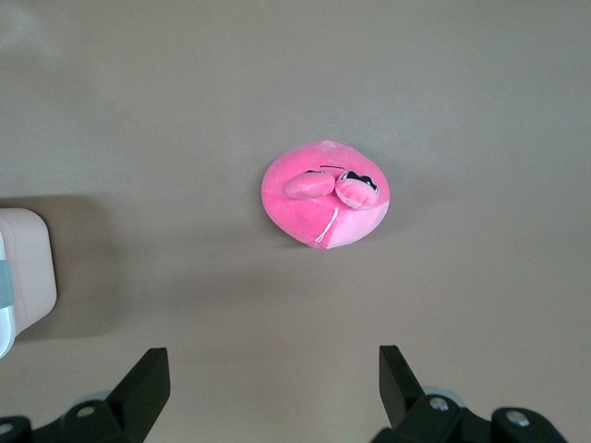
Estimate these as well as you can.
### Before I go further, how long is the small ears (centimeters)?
6.3 cm

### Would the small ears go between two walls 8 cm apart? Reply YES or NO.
YES

